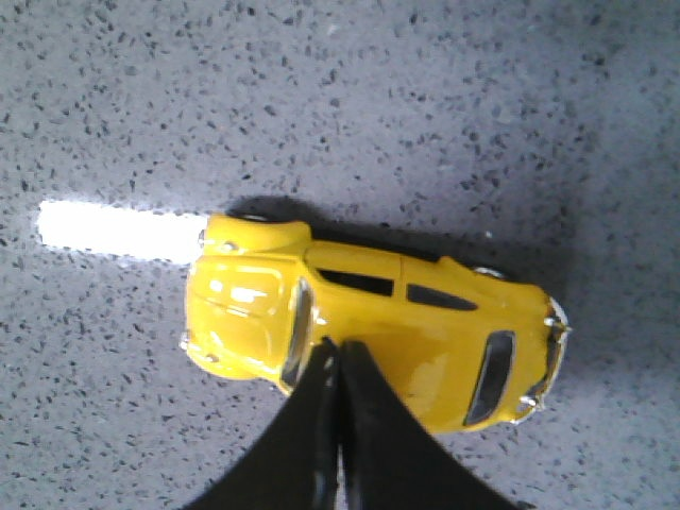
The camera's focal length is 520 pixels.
> Seen from the camera, which is farther off, the spot at pixel x=130, y=432 or the spot at pixel x=337, y=94?
spot at pixel x=130, y=432
> whats closer to the camera the spot at pixel x=133, y=403 or the spot at pixel x=510, y=307
spot at pixel x=510, y=307
> Say the depth of the spot at pixel x=279, y=342. Measure in mm. Just the number.
125
> From this vantage point, how far off is the spot at pixel x=610, y=466, in mm? Just the number.
161
> depth of the spot at pixel x=563, y=92
Measure in mm. Just the number.
136
> distance from the spot at pixel x=130, y=432 to the spot at pixel x=510, y=307, in mm? Just the number.
127
> How far off is the spot at pixel x=610, y=466 from the spot at pixel x=279, y=342, in mm? Just the number.
112
